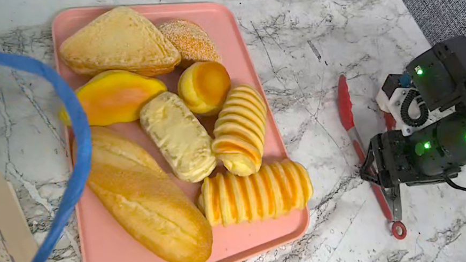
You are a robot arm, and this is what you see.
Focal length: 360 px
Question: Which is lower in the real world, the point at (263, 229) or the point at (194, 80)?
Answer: The point at (263, 229).

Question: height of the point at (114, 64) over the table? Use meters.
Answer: 0.051 metres.

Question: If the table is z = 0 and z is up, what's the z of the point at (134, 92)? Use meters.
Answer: 0.056 metres.

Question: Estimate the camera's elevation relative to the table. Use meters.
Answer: 0.441 metres.

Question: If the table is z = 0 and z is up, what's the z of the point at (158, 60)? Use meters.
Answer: 0.062 metres.

